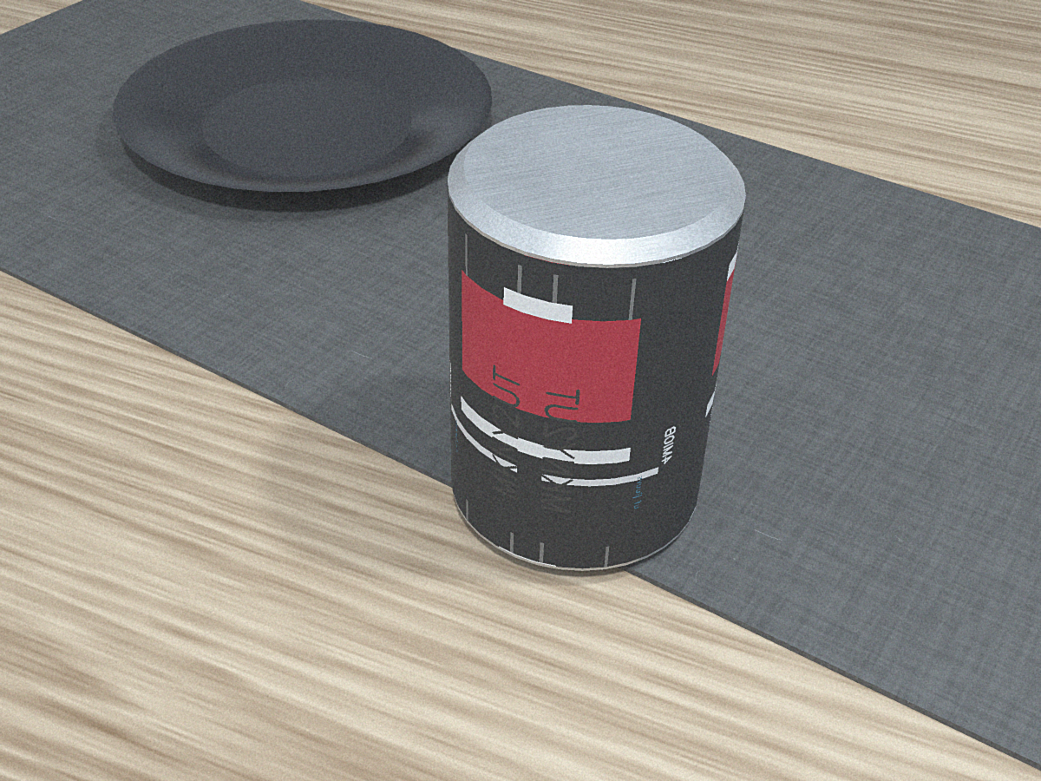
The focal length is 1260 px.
Operator: width of the can? [mm] Reply in plain English.
Robot: In reality, the can is 71 mm wide.
Operator: How much length does the can have? [mm] Reply in plain English.
Robot: The longest measurement of the can is around 126 mm.
Operator: From the camera's point of view, which is nearer: the plate or the can? Reply in plain English.
Robot: Between the plate and the can, the one that comes first in depth is the can.
